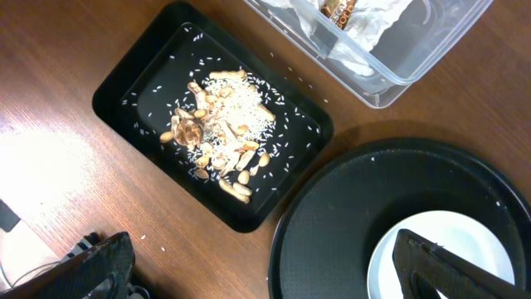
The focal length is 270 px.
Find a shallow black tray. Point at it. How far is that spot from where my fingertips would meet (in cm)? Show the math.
Where the fingertips would meet: at (264, 245), depth: about 9.5 cm
Shallow black tray: at (181, 40), depth: about 38.0 cm
Forward = object depth - fingertip depth = 38.0 - 9.5 = 28.5 cm
Right of the fingertips: about -12.0 cm
Down from the fingertips: about -18.9 cm
Straight-line distance = sqrt(forward^2 + right^2 + down^2) = sqrt(28.5^2 + (-12.0)^2 + (-18.9)^2) = 36.2 cm
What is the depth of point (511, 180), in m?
0.371
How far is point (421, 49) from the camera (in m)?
0.364
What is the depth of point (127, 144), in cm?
38.0
